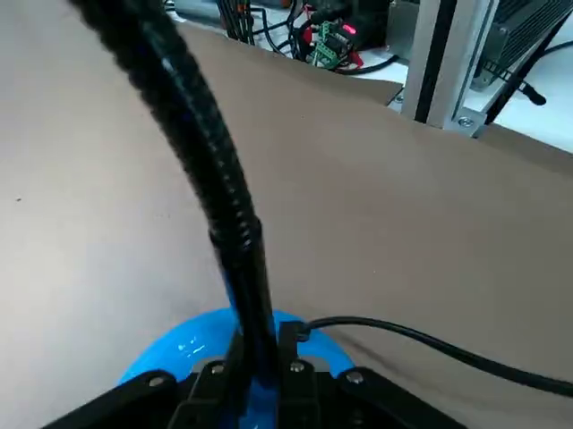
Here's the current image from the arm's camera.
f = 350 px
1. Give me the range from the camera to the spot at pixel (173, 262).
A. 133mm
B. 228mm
B
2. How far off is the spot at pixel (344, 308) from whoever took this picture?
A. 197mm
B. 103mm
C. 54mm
A
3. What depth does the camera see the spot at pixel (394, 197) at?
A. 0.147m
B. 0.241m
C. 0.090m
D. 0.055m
B
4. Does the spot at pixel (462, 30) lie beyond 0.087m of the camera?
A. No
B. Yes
B
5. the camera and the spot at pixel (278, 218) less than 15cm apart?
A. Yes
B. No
B
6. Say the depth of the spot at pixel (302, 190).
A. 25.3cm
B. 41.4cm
A
